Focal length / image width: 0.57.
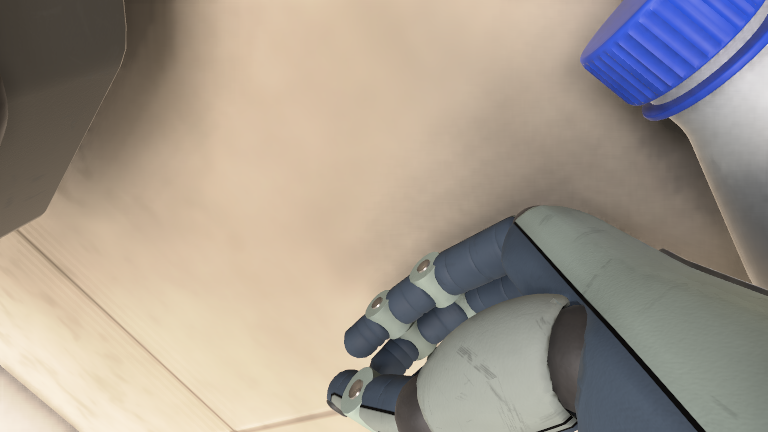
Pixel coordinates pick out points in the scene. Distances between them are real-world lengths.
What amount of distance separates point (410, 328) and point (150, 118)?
0.513 feet

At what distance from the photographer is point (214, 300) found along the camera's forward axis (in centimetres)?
27.5

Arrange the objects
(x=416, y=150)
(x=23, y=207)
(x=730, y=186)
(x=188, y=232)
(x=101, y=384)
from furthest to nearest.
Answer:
1. (x=101, y=384)
2. (x=188, y=232)
3. (x=23, y=207)
4. (x=416, y=150)
5. (x=730, y=186)

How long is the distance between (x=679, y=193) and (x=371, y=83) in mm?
105

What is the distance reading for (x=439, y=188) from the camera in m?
0.169

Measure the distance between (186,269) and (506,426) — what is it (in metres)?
0.236

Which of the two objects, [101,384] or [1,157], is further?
[101,384]

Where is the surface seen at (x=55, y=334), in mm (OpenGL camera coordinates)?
(-309, -112, -417)

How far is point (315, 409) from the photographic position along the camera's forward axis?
300 mm

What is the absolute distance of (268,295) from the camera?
0.819ft

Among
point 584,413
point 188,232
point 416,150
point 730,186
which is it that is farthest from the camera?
point 188,232

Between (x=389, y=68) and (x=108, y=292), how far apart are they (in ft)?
0.950

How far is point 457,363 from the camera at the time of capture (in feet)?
0.277

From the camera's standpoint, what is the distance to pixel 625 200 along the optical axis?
14.4 centimetres

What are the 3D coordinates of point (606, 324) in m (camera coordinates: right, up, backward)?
(0.034, -0.017, -0.068)

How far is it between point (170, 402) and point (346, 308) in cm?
26.9

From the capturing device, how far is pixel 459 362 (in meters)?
0.084

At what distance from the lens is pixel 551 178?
0.149 m

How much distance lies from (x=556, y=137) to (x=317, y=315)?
0.516ft

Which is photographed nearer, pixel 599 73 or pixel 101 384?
pixel 599 73

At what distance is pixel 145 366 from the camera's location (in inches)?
14.74

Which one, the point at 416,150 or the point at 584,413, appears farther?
the point at 416,150

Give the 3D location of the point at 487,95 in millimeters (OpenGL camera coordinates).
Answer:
(33, 39, -143)
